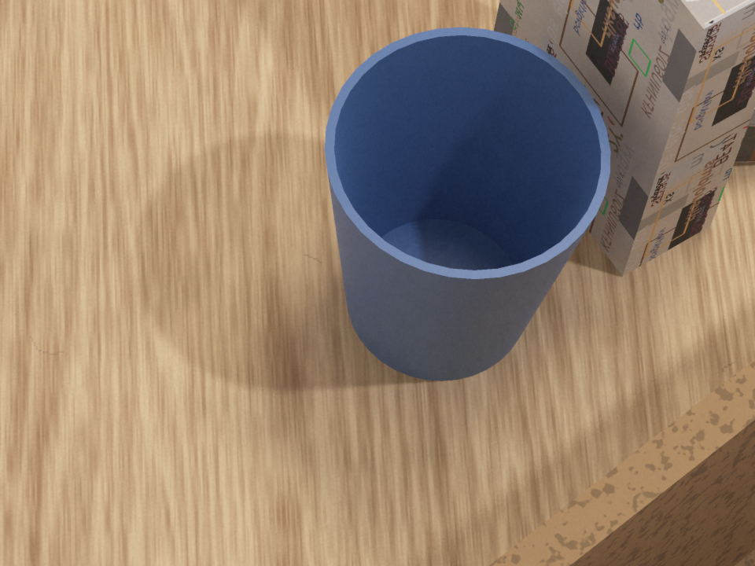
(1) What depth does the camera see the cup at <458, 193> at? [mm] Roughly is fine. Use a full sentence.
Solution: The photo places the cup at <458, 193> at a depth of 1021 millimeters.
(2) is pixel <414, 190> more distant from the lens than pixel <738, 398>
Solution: yes
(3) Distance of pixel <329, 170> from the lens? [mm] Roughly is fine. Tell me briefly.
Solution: The distance from the camera to pixel <329, 170> is 925 millimeters.
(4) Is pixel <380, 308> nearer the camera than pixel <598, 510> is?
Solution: no
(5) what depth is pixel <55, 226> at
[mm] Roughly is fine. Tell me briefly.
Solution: The photo places pixel <55, 226> at a depth of 1027 millimeters.
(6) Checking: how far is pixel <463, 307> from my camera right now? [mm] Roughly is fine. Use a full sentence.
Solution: The distance from the camera to pixel <463, 307> comes out to 938 millimeters.
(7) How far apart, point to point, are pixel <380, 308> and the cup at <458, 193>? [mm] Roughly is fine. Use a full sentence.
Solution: Pixel <380, 308> and the cup at <458, 193> sit about 73 millimeters from each other.
